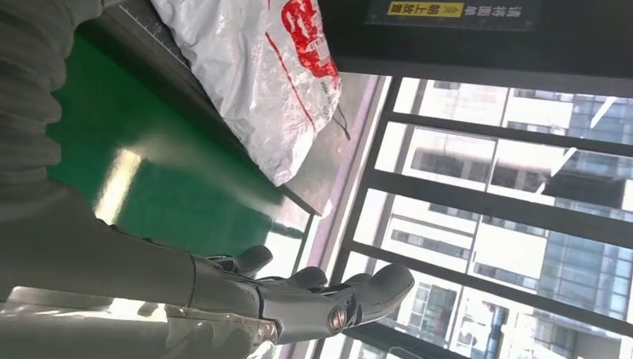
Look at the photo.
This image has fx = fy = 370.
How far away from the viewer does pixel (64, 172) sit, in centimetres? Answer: Its depth is about 35.7 centimetres.
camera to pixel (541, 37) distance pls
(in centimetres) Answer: 40.5 centimetres.
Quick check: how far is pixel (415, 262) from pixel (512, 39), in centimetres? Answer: roughly 259.8 centimetres
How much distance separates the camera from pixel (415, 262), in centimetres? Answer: Roughly 283.0 centimetres.
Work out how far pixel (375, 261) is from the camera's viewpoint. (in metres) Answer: Around 2.928 metres.
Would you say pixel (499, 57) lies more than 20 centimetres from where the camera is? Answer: yes
